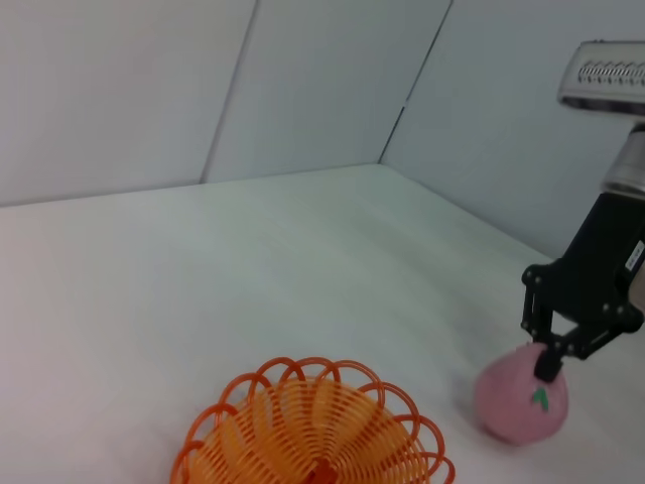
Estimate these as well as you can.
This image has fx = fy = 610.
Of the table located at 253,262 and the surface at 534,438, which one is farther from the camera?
the table located at 253,262
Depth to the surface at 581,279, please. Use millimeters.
approx. 405 mm
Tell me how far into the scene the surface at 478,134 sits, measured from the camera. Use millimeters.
approx. 901 mm
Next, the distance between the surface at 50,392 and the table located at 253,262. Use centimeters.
approx. 23.5 cm
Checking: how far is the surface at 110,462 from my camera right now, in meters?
approx. 0.328 m
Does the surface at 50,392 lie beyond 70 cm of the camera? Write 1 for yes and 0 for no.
0
